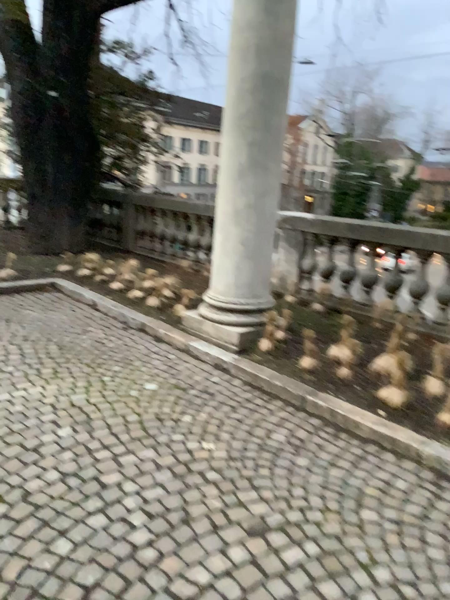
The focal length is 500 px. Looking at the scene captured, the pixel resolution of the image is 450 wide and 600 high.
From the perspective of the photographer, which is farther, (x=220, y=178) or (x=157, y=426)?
(x=220, y=178)

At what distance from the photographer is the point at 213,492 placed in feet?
7.80

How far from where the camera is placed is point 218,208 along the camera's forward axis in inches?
163

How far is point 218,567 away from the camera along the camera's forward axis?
6.20 ft

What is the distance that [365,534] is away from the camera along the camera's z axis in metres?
2.19

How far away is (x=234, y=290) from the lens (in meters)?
4.19

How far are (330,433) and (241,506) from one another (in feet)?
3.21

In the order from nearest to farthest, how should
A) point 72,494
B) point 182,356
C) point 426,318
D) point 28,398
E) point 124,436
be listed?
point 72,494 → point 124,436 → point 28,398 → point 182,356 → point 426,318

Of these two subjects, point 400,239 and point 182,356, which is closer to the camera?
point 182,356

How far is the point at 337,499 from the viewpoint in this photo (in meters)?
2.44

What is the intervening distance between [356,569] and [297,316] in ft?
9.08

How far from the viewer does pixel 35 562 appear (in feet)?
6.13

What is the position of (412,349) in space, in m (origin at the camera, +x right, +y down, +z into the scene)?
(1.60, 0.48, 4.22)

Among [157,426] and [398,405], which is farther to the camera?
[398,405]

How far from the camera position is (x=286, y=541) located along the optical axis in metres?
2.08

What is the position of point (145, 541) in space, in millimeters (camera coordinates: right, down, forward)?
(-321, 1011, 2020)

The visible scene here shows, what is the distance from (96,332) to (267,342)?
1524 millimetres

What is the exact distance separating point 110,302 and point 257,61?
255cm

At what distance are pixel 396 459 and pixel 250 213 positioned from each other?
6.91 ft

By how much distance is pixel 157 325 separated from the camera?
4.36 metres

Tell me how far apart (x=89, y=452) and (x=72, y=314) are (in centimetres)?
230

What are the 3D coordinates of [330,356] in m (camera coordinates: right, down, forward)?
(0.79, 0.47, 3.68)

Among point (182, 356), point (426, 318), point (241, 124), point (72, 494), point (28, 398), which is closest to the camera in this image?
point (72, 494)
